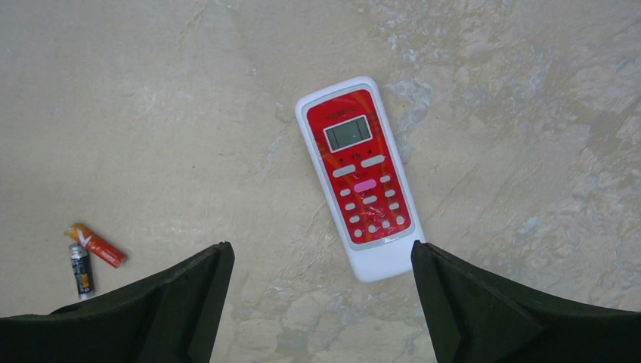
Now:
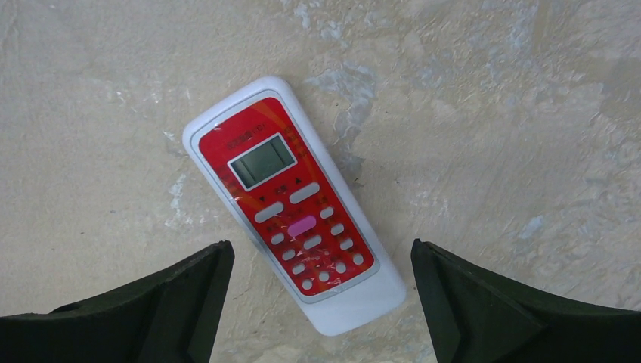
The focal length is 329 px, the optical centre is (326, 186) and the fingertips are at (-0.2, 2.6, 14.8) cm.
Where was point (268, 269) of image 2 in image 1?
[325, 222]
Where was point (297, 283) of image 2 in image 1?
[350, 231]
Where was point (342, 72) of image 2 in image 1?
[412, 84]
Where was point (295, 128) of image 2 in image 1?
[376, 114]
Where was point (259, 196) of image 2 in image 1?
[339, 157]
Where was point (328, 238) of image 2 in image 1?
[381, 199]
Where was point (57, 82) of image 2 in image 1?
[214, 55]
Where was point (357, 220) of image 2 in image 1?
[404, 189]
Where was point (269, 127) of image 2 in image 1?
[359, 109]
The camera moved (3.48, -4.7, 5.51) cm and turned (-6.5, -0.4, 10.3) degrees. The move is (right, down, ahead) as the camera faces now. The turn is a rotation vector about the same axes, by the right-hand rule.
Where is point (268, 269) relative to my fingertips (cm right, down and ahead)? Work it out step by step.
Same point in image 1: (325, 222)
Lens distortion: small
Corrected for the turn = (325, 222) rotated by (6.5, 0.4, -10.3) degrees = (330, 184)
Shift in y = 184 − 269 = -85 px
Pixels from centre = 184 − 186 = -2 px
Depth = (focal length × move down − pixels from centre × move ahead) ÷ shift = (329 × (-4.7) − (-2) × 5.51) ÷ (-85) = (-1546.3 − (-11.02)) ÷ (-85) = -1535.28 ÷ (-85) = 18.1 cm
Right of the camera = (x − centre x) × depth ÷ focal length = (268 − 326) × 18.1 ÷ 329 = -3.2 cm
Down from the camera = (y − centre y) × depth ÷ focal length = (269 − 186) × 18.1 ÷ 329 = 4.6 cm
Offset = (right, down, depth) − fingertips = (-3.2, 4.6, 18.1) − (-0.2, 2.6, 14.8) = (-3.0, 2.0, 3.3) cm
Would closing now pinch that exact spot? no
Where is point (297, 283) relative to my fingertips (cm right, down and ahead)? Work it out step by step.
Same point in image 1: (350, 231)
Lens distortion: small
Corrected for the turn = (350, 231) rotated by (6.5, 0.4, -10.3) degrees = (356, 188)
Shift in y = 188 − 283 = -95 px
Pixels from centre = 188 − 186 = 2 px
Depth = (focal length × move down − pixels from centre × move ahead) ÷ shift = (329 × (-4.7) − 2 × 5.51) ÷ (-95) = (-1546.3 − 11.02) ÷ (-95) = -1557.32 ÷ (-95) = 16.4 cm
Right of the camera = (x − centre x) × depth ÷ focal length = (297 − 326) × 16.4 ÷ 329 = -1.4 cm
Down from the camera = (y − centre y) × depth ÷ focal length = (283 − 186) × 16.4 ÷ 329 = 4.8 cm
Offset = (right, down, depth) − fingertips = (-1.4, 4.8, 16.4) − (-0.2, 2.6, 14.8) = (-1.2, 2.2, 1.6) cm
Would closing now pinch that exact spot? no
